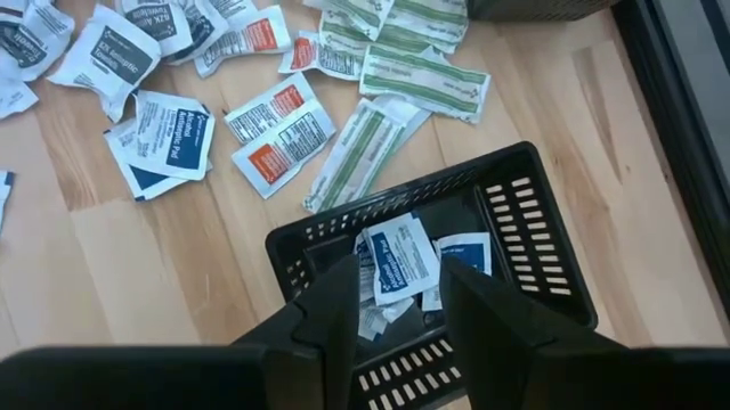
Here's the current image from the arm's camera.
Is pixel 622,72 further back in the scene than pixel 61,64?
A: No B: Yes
B
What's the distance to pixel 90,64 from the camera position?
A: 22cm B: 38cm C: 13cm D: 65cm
A
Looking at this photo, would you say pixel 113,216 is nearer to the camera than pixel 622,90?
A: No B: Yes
B
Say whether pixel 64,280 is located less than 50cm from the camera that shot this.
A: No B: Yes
B
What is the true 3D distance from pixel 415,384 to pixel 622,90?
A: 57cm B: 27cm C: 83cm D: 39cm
B
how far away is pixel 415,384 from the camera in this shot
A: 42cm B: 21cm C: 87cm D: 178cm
B
